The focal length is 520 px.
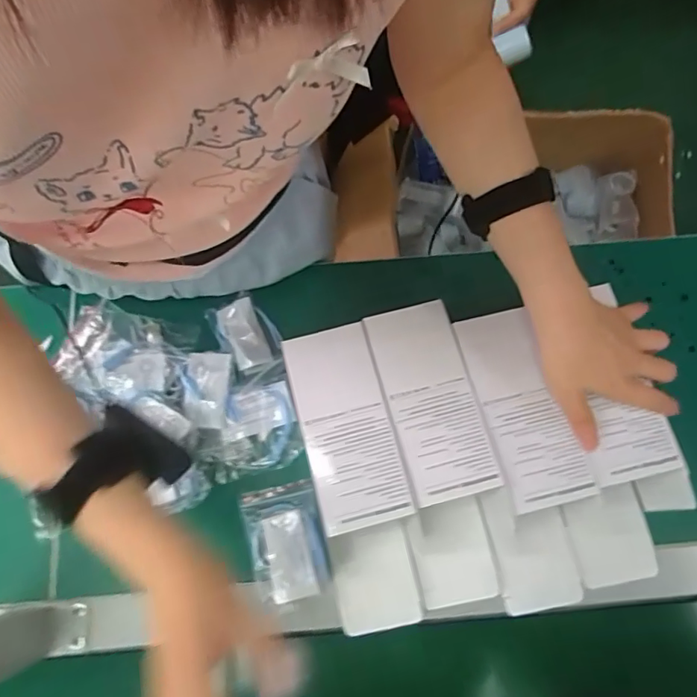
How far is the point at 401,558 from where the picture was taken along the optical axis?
44.9cm

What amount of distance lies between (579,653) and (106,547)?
0.774 metres

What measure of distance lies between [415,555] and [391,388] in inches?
5.92

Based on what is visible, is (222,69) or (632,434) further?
(632,434)

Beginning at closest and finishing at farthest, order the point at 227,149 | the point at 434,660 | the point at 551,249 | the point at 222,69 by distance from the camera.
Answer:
the point at 222,69, the point at 227,149, the point at 551,249, the point at 434,660

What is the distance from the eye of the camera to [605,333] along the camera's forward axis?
1.251 ft

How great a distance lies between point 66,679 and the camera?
0.657 metres

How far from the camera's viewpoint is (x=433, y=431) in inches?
16.34

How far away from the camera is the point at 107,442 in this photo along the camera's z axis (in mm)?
364

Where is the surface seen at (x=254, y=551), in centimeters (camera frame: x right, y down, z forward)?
(-8.2, 17.9, 45.4)

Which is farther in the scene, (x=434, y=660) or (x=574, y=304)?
(x=434, y=660)

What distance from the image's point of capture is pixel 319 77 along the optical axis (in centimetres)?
22.0

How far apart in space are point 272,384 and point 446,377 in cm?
16.2

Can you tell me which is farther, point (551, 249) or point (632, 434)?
point (632, 434)

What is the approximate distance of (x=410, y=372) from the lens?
43.1 centimetres

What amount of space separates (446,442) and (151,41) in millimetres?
330

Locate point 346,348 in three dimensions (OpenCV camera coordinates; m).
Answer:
(-0.002, 0.000, 0.437)

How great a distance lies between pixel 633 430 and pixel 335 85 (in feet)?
1.172

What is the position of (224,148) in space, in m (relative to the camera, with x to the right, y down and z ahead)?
(-0.058, -0.094, 0.242)

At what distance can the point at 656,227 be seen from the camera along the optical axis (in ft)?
3.566

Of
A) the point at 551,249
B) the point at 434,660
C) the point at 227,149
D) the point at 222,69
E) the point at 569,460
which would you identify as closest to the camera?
the point at 222,69

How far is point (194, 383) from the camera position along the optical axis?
47.3 cm

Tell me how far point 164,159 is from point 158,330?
0.305 meters
